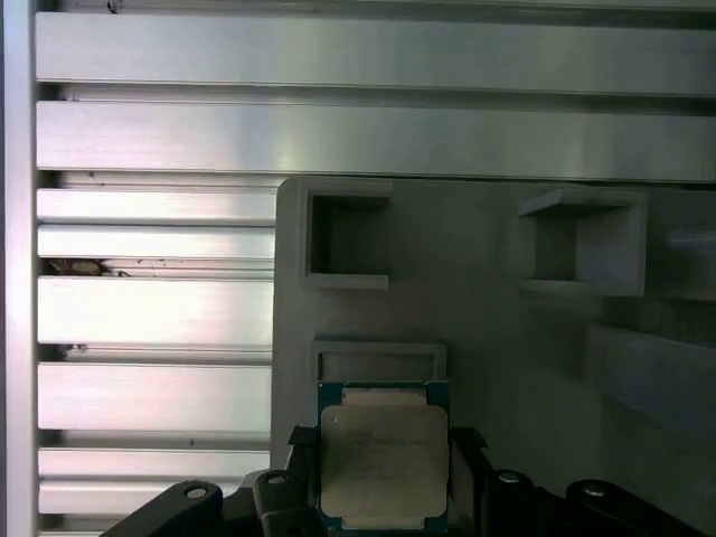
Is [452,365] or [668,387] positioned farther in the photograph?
[452,365]

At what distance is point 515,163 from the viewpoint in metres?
0.201

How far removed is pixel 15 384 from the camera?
20.0 cm

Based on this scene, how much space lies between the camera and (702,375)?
5.32 inches

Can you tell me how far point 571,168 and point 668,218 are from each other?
49mm

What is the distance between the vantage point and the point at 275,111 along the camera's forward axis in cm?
19.9

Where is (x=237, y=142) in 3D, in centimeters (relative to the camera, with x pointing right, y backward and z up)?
(-5.4, -20.0, 5.9)

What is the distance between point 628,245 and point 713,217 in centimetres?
7.3

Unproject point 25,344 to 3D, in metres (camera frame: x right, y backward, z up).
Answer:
(-0.152, -0.200, -0.032)

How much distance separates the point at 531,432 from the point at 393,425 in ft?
0.298

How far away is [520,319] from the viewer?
0.198m

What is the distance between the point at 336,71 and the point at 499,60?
0.075m

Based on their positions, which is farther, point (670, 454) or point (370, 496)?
point (670, 454)

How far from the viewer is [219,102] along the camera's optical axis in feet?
0.654

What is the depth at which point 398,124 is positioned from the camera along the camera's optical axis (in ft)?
0.657

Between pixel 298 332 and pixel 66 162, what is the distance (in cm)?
13.1

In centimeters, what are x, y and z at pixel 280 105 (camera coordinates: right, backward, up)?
(-3.5, -19.9, 7.6)

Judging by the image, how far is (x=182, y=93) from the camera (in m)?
0.199

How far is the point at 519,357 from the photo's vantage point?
7.81 inches

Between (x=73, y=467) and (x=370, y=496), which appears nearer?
(x=370, y=496)

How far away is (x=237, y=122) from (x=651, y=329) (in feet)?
0.689
